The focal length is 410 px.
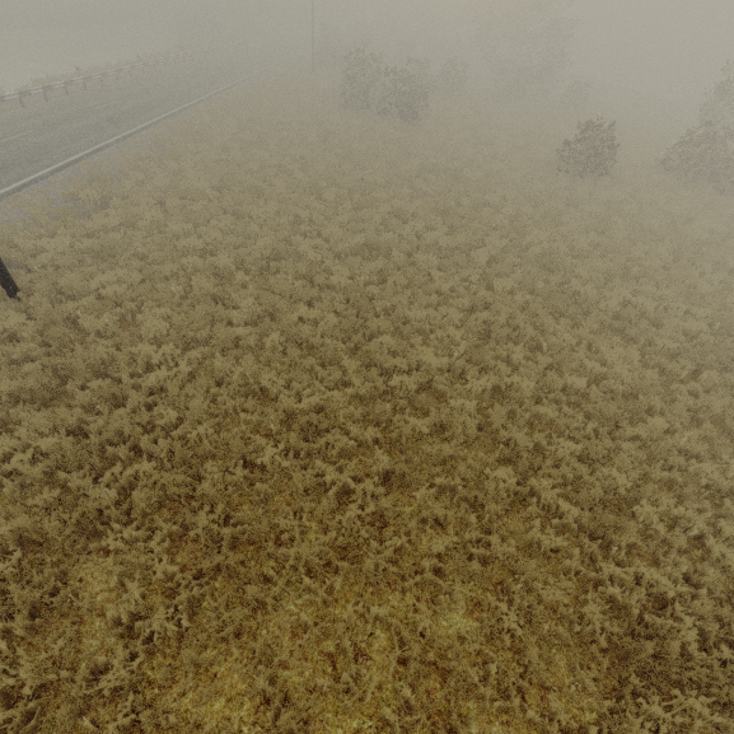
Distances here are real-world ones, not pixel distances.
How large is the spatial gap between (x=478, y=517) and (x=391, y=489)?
63.4 inches

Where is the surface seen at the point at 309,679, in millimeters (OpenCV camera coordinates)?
(-736, 4063, 5283)

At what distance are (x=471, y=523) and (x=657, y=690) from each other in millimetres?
3002

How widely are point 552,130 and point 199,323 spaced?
30691mm

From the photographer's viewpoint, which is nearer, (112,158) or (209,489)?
(209,489)

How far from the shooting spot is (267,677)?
5119 mm

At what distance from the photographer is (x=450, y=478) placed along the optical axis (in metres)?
7.20

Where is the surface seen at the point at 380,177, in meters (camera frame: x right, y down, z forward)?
(0.65, -8.51, 18.31)

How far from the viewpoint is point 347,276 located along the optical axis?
12.9 metres

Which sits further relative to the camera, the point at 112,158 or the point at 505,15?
the point at 505,15

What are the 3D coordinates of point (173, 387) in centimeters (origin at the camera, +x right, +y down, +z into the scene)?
(-383, 40, 818)

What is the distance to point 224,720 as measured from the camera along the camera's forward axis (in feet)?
16.2

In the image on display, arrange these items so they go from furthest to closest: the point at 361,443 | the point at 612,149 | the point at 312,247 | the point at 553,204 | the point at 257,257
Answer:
1. the point at 612,149
2. the point at 553,204
3. the point at 312,247
4. the point at 257,257
5. the point at 361,443

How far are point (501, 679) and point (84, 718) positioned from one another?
196 inches

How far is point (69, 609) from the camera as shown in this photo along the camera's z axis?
18.8ft

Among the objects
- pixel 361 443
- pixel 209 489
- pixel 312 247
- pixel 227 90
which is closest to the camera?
pixel 209 489

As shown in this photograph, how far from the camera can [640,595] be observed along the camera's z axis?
5.98m

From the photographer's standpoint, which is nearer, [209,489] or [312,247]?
[209,489]

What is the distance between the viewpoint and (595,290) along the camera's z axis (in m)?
12.2

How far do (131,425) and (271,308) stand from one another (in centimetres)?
447

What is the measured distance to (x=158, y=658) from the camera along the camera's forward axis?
525 centimetres
